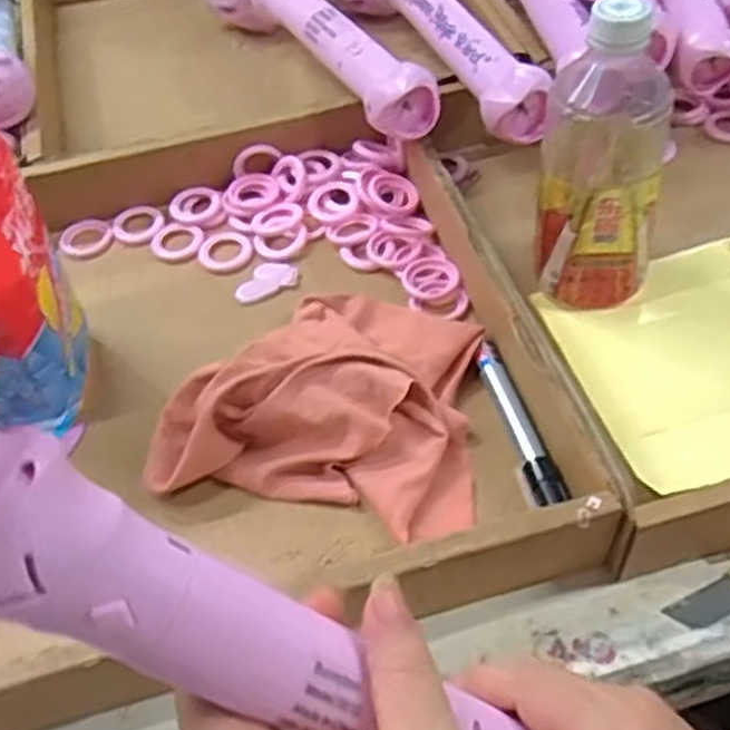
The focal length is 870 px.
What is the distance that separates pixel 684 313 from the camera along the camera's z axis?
538 millimetres

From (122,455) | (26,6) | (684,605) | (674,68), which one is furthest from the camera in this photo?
(26,6)

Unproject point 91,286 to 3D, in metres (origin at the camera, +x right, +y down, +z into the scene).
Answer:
(-0.186, -0.053, 0.587)

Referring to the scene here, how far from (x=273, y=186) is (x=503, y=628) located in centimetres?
35.3

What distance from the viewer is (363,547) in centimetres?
44.8

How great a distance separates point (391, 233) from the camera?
591mm

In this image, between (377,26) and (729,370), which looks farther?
(377,26)

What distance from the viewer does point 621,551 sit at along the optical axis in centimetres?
44.5

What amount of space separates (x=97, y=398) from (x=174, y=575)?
303mm

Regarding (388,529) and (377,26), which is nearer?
(388,529)

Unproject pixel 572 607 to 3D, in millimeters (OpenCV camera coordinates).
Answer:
(102, 120, 432)

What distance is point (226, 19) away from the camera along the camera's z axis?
30.13 inches

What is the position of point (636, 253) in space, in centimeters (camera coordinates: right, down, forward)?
(16.1, -6.6, 51.1)

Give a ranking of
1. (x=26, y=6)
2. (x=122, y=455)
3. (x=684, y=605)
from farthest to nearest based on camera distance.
(x=26, y=6) → (x=122, y=455) → (x=684, y=605)

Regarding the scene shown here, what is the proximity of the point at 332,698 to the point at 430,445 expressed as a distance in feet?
0.72

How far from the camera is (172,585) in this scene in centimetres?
24.5

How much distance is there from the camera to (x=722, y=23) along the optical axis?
24.30 inches

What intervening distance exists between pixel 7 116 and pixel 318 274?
0.852ft

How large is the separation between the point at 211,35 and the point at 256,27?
46mm

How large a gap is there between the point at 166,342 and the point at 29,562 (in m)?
0.35

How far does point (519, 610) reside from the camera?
433 millimetres

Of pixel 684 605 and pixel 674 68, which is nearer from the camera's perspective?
pixel 684 605

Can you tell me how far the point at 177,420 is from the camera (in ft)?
1.59
